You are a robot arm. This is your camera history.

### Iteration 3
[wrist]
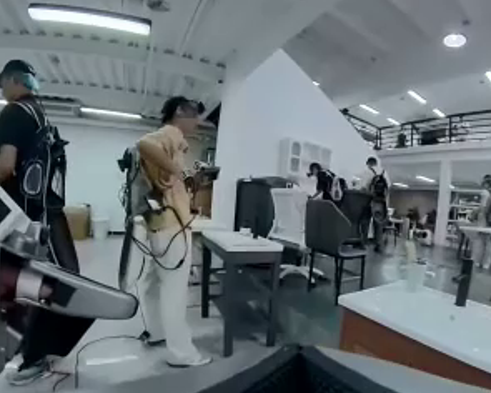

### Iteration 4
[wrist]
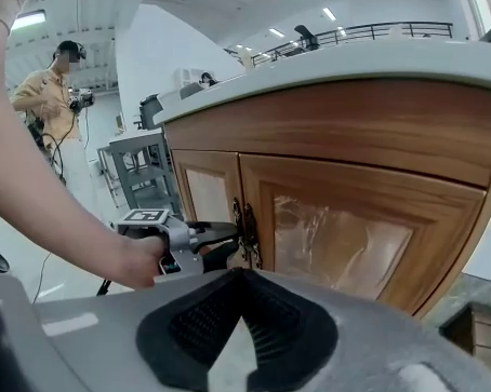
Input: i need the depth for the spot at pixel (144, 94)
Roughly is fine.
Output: I'd estimate 2.4 metres.
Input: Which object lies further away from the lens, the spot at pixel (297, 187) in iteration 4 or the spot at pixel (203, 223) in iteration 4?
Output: The farther one is the spot at pixel (203, 223) in iteration 4.
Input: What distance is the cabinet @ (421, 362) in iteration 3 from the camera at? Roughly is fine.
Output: The depth is 0.5 metres.
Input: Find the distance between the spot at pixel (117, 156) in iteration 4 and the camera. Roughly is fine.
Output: About 0.9 metres.
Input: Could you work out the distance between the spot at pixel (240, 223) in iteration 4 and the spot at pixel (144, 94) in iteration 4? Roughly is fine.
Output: I'd say 3.3 metres.
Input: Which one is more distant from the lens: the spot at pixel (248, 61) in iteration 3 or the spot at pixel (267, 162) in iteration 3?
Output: Probably the spot at pixel (267, 162) in iteration 3.
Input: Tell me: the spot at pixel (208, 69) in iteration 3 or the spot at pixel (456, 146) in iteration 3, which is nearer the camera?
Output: Closer: the spot at pixel (208, 69) in iteration 3
